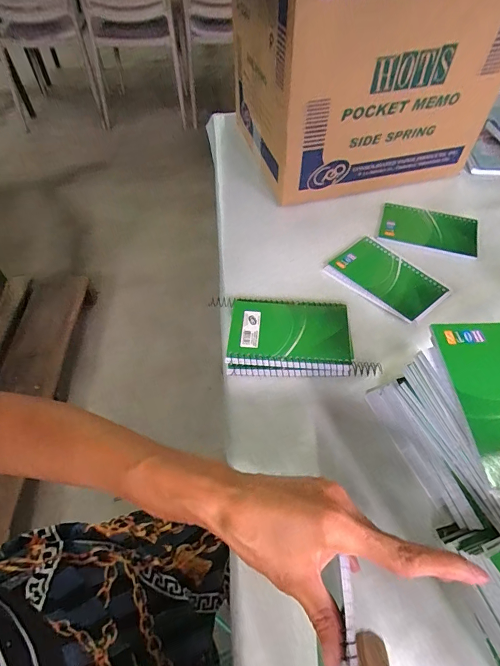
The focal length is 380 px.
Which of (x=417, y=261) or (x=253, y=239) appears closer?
(x=417, y=261)

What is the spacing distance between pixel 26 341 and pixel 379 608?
1.42 metres

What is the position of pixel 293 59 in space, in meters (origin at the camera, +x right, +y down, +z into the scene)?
(0.047, -0.298, 0.417)

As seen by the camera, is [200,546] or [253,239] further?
[253,239]

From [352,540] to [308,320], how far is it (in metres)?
0.25

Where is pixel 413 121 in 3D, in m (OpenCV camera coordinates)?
(0.224, -0.289, 0.522)

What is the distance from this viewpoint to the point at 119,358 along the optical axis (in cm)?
156.2

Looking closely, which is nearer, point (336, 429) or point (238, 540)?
point (238, 540)

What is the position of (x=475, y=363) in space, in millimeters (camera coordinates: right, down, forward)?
(174, 24, 294)

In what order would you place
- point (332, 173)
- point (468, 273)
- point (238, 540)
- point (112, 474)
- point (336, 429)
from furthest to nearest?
point (332, 173) → point (468, 273) → point (336, 429) → point (112, 474) → point (238, 540)

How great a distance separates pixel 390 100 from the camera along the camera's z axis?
1.597 feet

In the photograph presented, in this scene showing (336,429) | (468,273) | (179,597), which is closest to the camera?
(336,429)

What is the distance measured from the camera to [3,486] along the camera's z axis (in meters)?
1.12

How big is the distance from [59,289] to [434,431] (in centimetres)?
147.7

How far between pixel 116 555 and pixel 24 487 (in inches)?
35.01

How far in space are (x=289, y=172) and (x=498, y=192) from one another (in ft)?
1.12

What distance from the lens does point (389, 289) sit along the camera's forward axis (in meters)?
0.48

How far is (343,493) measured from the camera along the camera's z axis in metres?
0.25

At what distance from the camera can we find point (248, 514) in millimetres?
238

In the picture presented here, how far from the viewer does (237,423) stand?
37.7cm

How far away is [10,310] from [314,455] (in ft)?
4.68

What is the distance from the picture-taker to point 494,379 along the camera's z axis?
286 millimetres

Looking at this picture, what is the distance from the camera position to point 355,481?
0.35 metres
